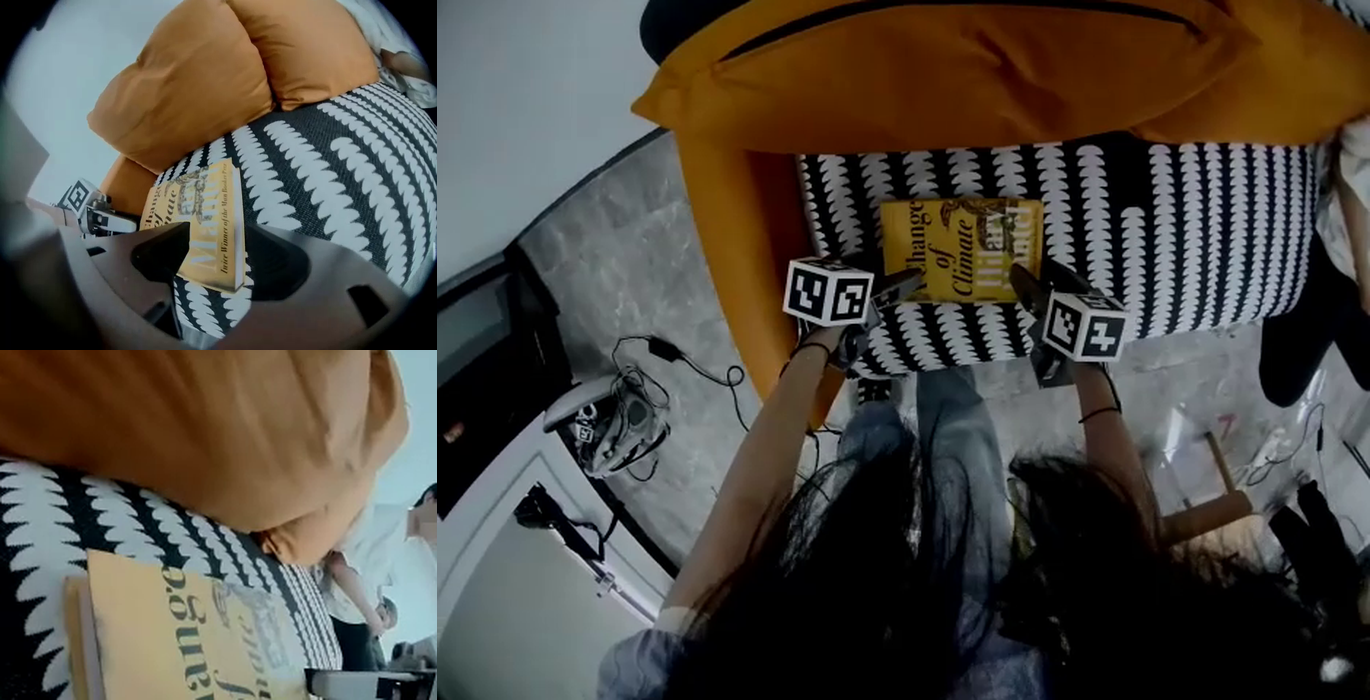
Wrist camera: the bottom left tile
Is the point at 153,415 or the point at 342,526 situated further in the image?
the point at 342,526

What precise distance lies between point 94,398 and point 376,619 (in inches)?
42.81

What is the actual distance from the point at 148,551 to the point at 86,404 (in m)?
0.11

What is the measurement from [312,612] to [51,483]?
25.06 inches

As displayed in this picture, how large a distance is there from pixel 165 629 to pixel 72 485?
13.6cm

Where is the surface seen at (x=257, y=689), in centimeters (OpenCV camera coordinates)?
(3.2, 11.1, 14.0)

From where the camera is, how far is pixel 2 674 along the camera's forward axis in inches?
2.31

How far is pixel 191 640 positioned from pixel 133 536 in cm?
10.0

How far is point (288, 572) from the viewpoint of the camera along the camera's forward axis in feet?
1.84

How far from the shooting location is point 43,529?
12.3 centimetres

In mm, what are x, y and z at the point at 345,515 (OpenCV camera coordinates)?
(283, -33, 538)

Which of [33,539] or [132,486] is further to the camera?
[132,486]

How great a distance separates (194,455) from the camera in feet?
0.64

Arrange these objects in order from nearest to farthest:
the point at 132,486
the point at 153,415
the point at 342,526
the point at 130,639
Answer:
1. the point at 130,639
2. the point at 153,415
3. the point at 132,486
4. the point at 342,526

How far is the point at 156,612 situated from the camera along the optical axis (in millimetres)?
109

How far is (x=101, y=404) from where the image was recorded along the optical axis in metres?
0.14

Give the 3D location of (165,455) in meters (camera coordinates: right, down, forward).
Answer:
(-0.039, -0.054, 0.187)

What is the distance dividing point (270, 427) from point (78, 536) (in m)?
0.15

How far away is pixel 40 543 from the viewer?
0.379 feet

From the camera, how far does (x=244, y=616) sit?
0.18 m

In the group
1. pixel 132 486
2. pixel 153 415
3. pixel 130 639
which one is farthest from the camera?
pixel 132 486

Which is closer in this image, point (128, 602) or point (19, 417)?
point (128, 602)

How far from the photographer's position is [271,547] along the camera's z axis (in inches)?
18.45
